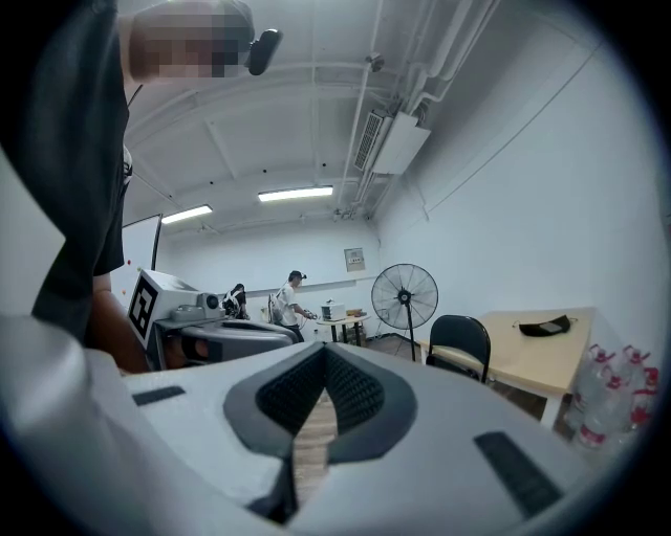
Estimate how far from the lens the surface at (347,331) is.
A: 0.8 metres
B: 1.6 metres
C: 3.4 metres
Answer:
C: 3.4 metres
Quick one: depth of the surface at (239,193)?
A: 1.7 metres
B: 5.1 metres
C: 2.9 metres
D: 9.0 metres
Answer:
C: 2.9 metres
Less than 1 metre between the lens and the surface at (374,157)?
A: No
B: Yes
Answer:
A: No
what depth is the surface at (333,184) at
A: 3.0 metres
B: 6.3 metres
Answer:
A: 3.0 metres
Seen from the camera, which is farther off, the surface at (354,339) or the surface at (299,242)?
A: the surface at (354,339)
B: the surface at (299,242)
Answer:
B: the surface at (299,242)
